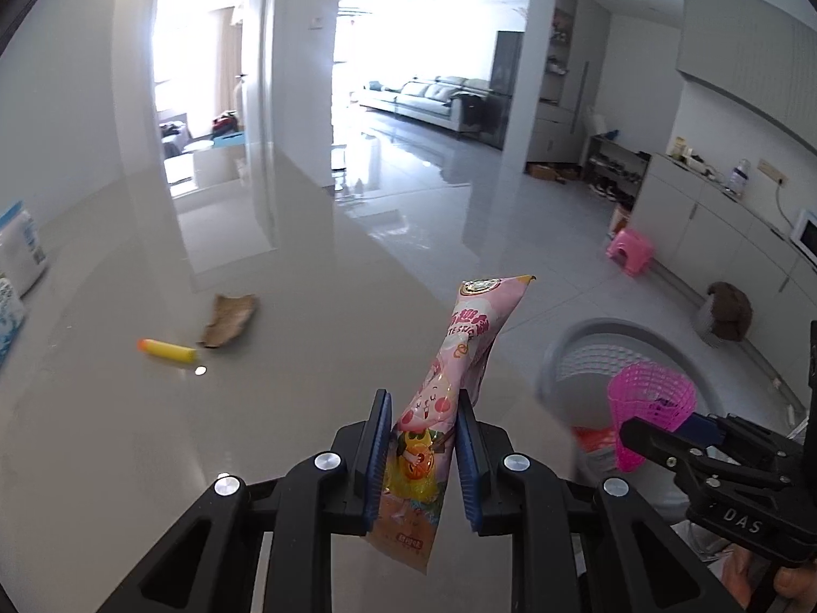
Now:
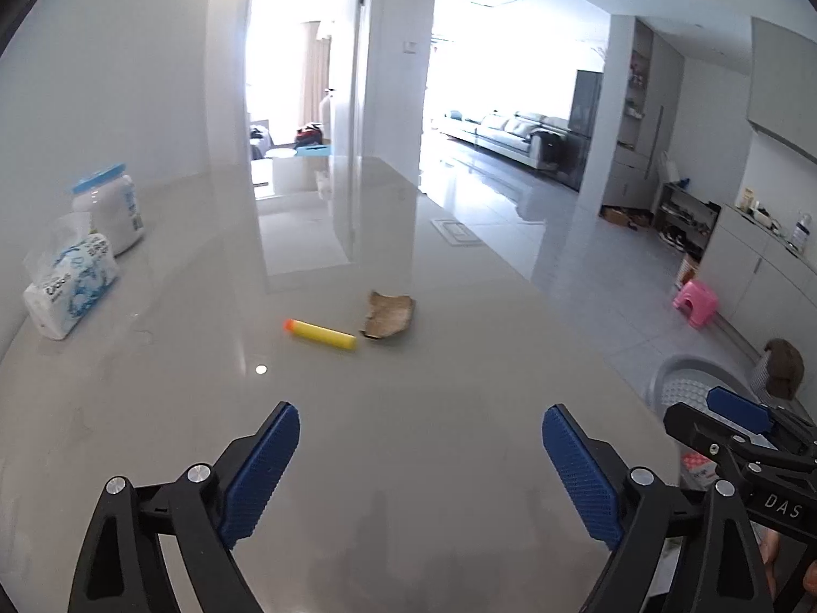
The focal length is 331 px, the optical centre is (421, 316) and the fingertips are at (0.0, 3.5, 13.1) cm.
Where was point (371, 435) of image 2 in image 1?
[205, 450]
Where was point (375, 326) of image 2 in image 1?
[216, 334]
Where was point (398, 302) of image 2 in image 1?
[242, 303]
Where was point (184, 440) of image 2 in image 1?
[84, 472]
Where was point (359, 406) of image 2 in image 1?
[196, 422]
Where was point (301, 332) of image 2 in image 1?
[152, 350]
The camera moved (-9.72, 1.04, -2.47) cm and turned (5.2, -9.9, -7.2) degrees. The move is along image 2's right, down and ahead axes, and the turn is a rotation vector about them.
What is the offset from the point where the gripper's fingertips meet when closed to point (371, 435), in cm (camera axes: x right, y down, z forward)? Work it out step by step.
Same point in image 1: (205, 450)
Lens distortion: too large to triangulate
Estimated depth ≈ 22.7 cm
Right of the camera ≈ -3.6 cm
Down from the camera ≈ 8.6 cm
From the fingertips = (right, down, depth) - fingertips = (-3.6, 8.6, 22.7) - (0.0, 3.5, 13.1) = (-3.6, 5.1, 9.6) cm
Between the fingers? no
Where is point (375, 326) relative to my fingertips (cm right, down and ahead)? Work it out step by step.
Same point in image 1: (216, 334)
Lens distortion: too large to triangulate
Estimated depth ≈ 30.8 cm
Right of the camera = (x - centre x) · depth / focal length = (375 - 421) · 30.8 / 331 = -4.3 cm
Down from the camera = (y - centre y) · depth / focal length = (326 - 316) · 30.8 / 331 = 0.9 cm
From the fingertips = (right, down, depth) - fingertips = (-4.3, 0.9, 30.8) - (0.0, 3.5, 13.1) = (-4.3, -2.6, 17.7) cm
Between the fingers? no
